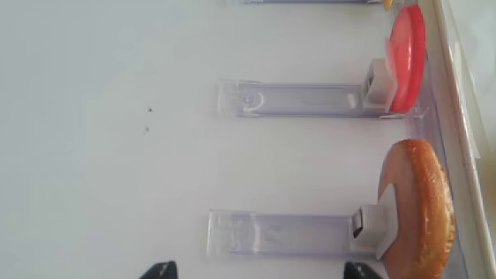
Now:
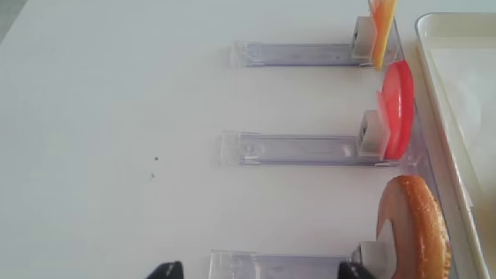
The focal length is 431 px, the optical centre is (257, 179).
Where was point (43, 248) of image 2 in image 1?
[39, 207]
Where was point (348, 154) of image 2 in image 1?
[352, 106]
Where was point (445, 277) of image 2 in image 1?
[447, 249]
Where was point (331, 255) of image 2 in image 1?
[332, 215]
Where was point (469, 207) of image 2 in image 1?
[475, 164]
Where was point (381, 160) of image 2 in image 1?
[387, 112]
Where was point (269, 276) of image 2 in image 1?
[268, 236]
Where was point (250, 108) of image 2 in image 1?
[248, 53]
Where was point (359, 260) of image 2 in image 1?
[360, 224]
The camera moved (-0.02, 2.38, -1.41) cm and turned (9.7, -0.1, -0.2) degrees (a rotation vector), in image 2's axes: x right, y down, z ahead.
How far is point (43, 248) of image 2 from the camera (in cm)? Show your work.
Same point in image 1: (39, 207)
Lens distortion: small
Without the rotation = (39, 207) rotated by (-9.7, 0.1, 0.2) degrees = (34, 281)
Disparity in y = 281 - 248 = 33 px
Pixels from centre = 281 - 179 = 102 px
Depth = (focal length × move down - pixels from centre × move ahead) / disparity = (431 × 2.38 - 102 × (-1.41)) / 33 = (1025.78 - (-143.82)) / 33 = 1169.6 / 33 = 35.4 cm
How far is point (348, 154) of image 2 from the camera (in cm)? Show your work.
Same point in image 1: (352, 106)
Lens distortion: small
Without the rotation = (352, 106) rotated by (-9.7, 0.1, 0.2) degrees = (352, 180)
Disparity in y = 180 - 154 = 26 px
Pixels from centre = 180 - 179 = 1 px
Depth = (focal length × move down - pixels from centre × move ahead) / disparity = (431 × 2.38 - 1 × (-1.41)) / 26 = (1025.78 - (-1.41)) / 26 = 1027.19 / 26 = 39.5 cm
